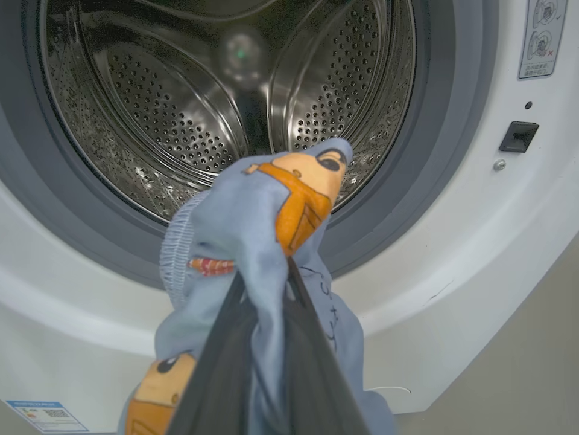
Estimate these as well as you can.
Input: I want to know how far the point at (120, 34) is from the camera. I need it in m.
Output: 0.408
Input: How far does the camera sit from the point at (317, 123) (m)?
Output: 0.480
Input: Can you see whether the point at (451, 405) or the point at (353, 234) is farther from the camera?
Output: point at (451, 405)
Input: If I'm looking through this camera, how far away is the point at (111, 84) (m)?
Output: 0.442
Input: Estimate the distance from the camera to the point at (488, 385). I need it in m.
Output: 0.516
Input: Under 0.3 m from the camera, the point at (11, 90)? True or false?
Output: True.
